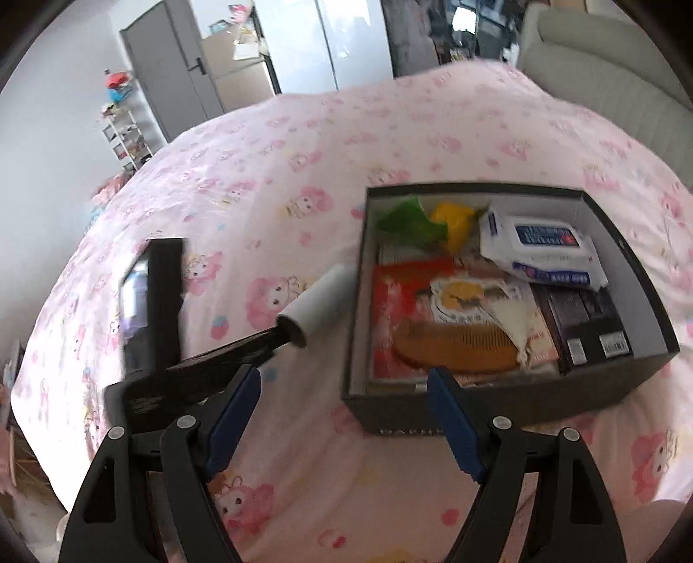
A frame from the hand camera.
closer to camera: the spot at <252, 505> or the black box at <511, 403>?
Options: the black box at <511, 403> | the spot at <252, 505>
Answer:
the black box at <511, 403>
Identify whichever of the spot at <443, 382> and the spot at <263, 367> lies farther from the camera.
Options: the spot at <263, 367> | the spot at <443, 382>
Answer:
the spot at <263, 367>
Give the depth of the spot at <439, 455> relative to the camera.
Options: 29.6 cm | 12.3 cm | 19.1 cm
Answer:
19.1 cm
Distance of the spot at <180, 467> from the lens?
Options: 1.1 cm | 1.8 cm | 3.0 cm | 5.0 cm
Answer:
5.0 cm
